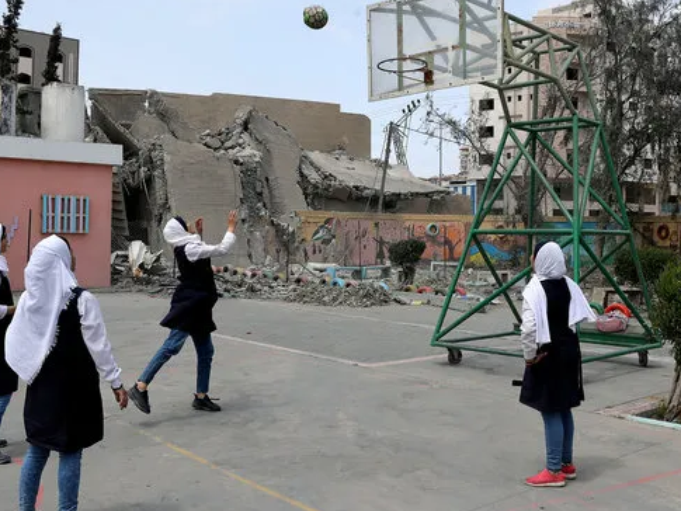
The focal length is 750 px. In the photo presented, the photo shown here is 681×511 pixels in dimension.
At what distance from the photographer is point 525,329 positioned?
16.0 ft

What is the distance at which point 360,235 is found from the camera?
101ft

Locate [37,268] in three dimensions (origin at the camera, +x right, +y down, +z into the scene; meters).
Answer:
(-1.57, 0.07, 3.80)

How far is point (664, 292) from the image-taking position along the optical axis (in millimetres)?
6647

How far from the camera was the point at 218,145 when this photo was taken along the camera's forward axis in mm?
31774

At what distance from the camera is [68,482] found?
3792 millimetres

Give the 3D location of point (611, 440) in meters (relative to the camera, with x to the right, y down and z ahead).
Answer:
(2.13, 1.46, 6.03)

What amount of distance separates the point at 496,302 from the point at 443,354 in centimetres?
877

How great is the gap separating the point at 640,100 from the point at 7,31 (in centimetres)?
2322

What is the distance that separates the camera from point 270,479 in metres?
4.85

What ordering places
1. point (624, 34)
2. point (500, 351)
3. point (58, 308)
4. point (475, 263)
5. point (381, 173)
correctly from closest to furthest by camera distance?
1. point (58, 308)
2. point (500, 351)
3. point (624, 34)
4. point (475, 263)
5. point (381, 173)

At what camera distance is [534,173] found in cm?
975

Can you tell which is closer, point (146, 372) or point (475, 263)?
point (146, 372)

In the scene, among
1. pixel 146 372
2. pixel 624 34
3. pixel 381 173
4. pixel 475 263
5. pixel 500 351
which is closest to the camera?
pixel 146 372

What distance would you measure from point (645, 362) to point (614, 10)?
62.5ft

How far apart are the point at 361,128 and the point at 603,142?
36.1 m

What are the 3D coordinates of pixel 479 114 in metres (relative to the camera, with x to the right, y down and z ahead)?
(6.80, -6.93, 37.12)

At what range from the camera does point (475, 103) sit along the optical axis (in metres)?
62.6

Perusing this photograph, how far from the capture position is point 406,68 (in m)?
10.1

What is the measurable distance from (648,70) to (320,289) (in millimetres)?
14288

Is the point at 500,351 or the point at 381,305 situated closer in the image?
the point at 500,351

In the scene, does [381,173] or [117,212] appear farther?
[381,173]

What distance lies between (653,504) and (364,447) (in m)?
1.99
